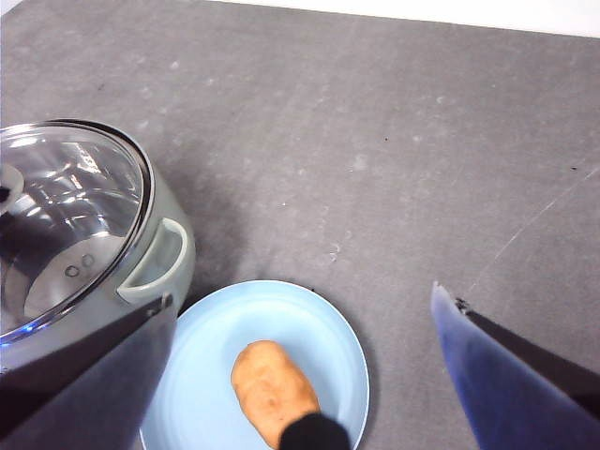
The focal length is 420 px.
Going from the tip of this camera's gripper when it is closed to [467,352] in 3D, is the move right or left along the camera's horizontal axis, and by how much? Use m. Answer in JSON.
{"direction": "right", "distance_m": 0.035}

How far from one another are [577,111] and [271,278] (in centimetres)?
45.2

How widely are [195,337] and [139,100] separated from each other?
0.397 metres

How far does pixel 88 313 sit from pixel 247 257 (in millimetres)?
183

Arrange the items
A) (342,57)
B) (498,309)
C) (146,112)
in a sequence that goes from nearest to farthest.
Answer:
1. (498,309)
2. (146,112)
3. (342,57)

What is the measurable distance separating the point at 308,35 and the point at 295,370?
0.560m

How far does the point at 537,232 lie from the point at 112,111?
1.911ft

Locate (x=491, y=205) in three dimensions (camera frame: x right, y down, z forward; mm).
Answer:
(207, -20, 478)

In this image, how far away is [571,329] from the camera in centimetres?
39.2

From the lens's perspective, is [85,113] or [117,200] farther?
[85,113]

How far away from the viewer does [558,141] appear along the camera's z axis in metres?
0.525

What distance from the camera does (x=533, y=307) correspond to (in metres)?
0.408

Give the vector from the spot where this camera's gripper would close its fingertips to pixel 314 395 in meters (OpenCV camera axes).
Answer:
(0.006, 0.115, 0.214)

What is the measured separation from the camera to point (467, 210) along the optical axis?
0.477m

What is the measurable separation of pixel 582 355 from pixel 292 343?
0.855 feet

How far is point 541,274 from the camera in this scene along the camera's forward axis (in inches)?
16.78

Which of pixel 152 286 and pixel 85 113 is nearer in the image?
pixel 152 286

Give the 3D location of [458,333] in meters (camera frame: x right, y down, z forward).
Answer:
(0.035, 0.025, 0.097)

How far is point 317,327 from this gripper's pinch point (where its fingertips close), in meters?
0.282

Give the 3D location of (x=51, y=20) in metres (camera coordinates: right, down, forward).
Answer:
(-0.478, -0.380, 0.788)

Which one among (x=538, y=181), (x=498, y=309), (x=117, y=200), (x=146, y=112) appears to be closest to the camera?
(x=498, y=309)

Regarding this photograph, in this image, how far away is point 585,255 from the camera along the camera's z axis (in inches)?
17.09

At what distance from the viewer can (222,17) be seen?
75.2 cm

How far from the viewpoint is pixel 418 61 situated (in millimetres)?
638

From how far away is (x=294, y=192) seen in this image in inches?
20.15

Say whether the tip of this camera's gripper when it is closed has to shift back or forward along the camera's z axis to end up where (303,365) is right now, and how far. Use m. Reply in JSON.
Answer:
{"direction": "forward", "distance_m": 0.257}

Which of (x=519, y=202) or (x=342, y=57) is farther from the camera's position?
(x=342, y=57)
